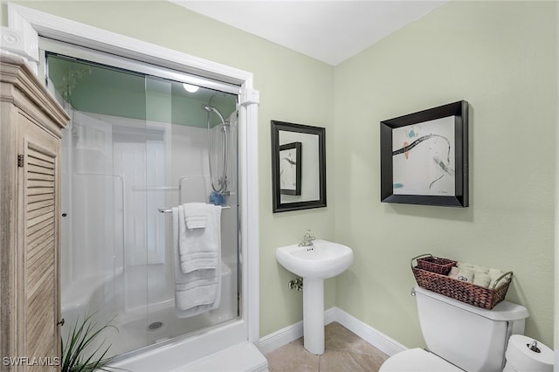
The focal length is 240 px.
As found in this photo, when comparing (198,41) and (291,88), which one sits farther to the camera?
(291,88)

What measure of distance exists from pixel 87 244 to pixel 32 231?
1.01 m

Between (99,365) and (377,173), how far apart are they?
2074 millimetres

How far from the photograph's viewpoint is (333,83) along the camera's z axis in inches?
89.5

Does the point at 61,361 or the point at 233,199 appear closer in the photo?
the point at 61,361

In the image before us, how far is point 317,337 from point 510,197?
59.6 inches

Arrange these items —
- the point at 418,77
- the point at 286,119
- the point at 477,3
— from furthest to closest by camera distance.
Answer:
the point at 286,119 > the point at 418,77 > the point at 477,3

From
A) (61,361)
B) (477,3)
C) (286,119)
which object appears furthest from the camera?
(286,119)

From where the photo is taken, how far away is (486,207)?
1.34 m

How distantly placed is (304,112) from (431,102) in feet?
3.03

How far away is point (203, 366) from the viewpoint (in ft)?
5.11

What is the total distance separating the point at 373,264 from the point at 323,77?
166 cm

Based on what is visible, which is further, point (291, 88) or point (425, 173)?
point (291, 88)

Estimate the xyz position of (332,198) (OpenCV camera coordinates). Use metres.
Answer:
(0.49, 0.12, 2.27)

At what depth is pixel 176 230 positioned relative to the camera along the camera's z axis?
1.63 metres

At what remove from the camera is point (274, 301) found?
6.35 ft

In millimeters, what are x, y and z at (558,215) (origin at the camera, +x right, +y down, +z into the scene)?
(858, 90, 751)

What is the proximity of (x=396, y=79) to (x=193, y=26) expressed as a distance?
1449 mm

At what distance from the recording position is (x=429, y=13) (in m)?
1.57

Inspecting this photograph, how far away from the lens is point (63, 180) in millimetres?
1473

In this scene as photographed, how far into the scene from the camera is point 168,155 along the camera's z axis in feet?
5.38

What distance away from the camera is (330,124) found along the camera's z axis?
2.25 meters

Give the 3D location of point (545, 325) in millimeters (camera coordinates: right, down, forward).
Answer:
(1244, 651, 1142)
